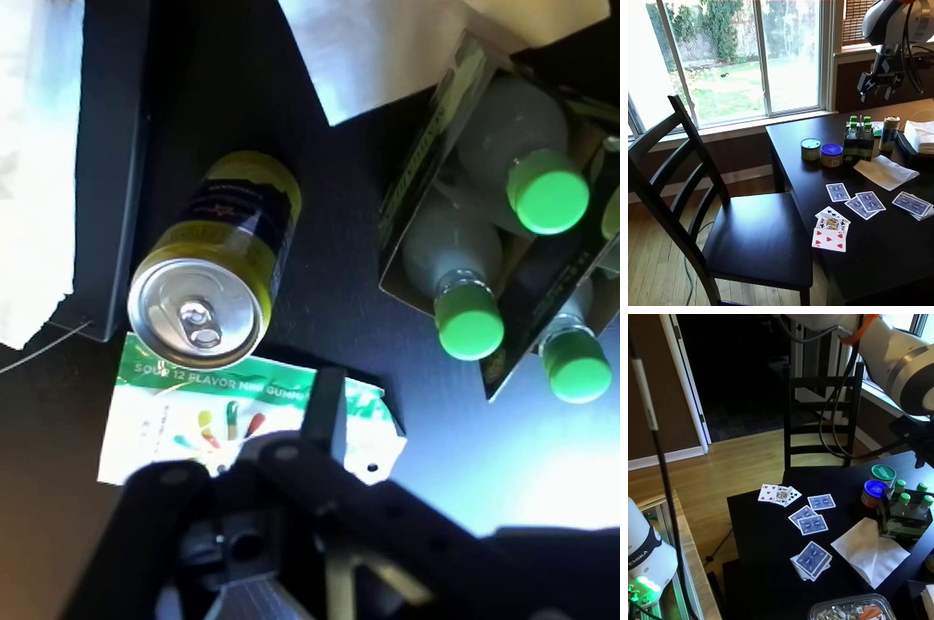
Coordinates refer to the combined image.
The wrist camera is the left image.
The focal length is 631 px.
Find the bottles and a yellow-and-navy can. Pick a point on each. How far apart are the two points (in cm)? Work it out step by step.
Bottles: pixel (455, 249), depth ≈ 28.1 cm
Yellow-and-navy can: pixel (220, 258), depth ≈ 24.6 cm
Offset in the image plane ≈ 9.5 cm
Depth offset = 28.1 − 24.6 = 3.5 cm
Straight-line distance = √(offset in the image plane² + depth offset²) = √(9.5² + 3.5²) = 10.1 cm
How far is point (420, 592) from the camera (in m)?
0.079
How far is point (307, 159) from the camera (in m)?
0.371
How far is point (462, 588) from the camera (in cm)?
7.5
